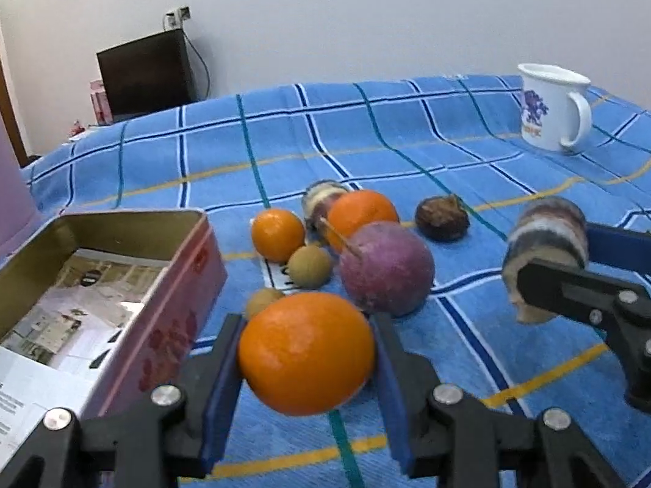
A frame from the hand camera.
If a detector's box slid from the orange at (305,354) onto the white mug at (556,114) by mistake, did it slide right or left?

Right

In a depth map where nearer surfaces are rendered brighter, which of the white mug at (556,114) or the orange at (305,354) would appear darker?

The white mug

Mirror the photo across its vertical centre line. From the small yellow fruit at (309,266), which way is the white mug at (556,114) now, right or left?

Left

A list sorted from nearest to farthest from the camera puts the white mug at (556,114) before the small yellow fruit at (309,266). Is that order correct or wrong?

Wrong

